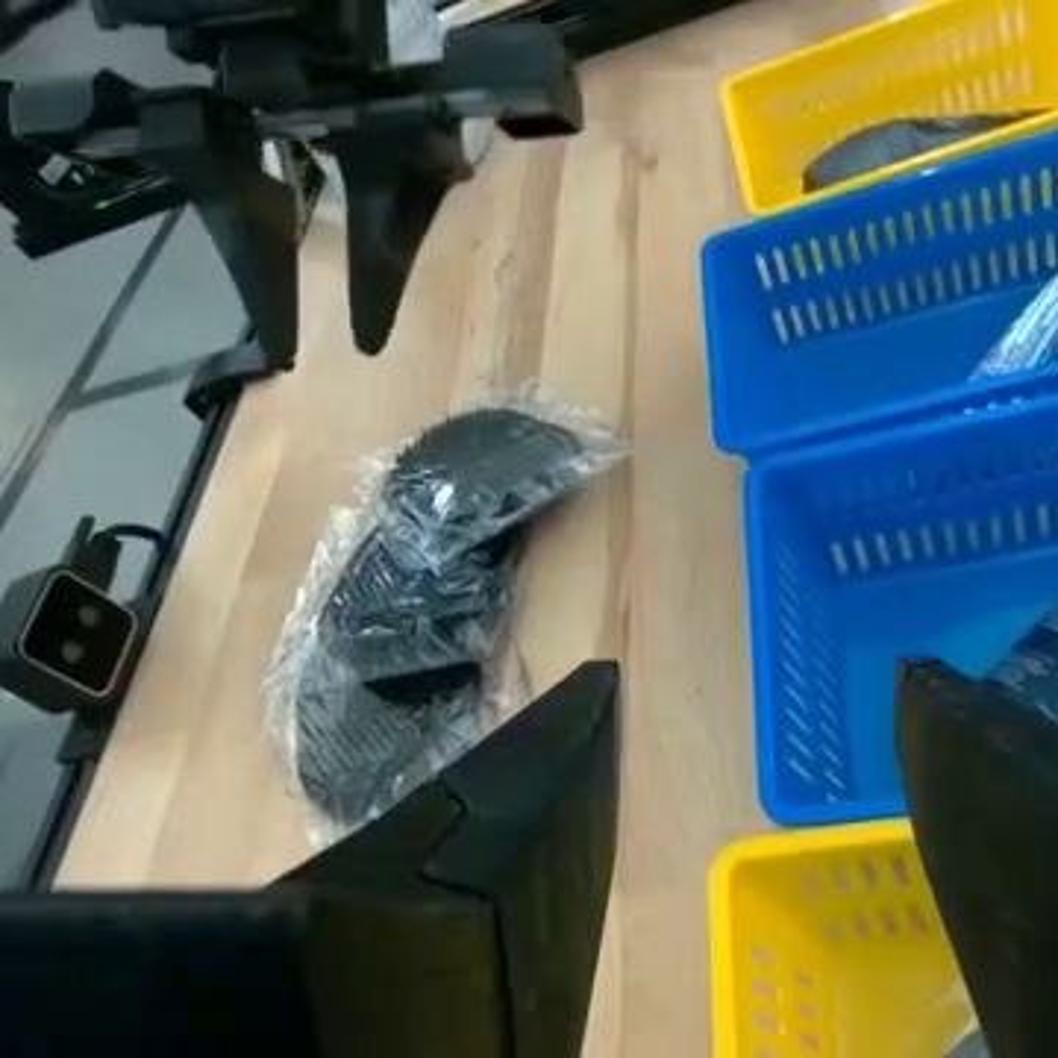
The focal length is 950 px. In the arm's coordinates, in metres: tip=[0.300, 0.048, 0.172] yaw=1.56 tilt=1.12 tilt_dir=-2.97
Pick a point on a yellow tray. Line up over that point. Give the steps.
Yellow tray: pixel (839, 983)
Going straight down, the gripper lands at: (955, 1049)
Error right in the picture ≈ -0.024 m
Error up in the picture ≈ 0.015 m
Picture right, in the arm's axes = (cos(yaw), sin(yaw)) = (cos(1.56), sin(1.56)) = (0.011, 1.000)
Picture up, in the arm's axes = (-sin(yaw), cos(yaw)) = (-1.000, 0.011)
Move = error right × picture right + error up × picture up = -0.024 × (0.011, 1.000) + 0.015 × (-1.000, 0.011) = (-0.015, -0.024) m
Target = tip + move = (0.300, 0.048) + (-0.015, -0.024) = (0.285, 0.024) m
Distance to move = √((-0.015)² + (-0.024)²) = 0.028 m
Lined up already (within 0.02 m)? 0.028 ≥ 0.02, so no
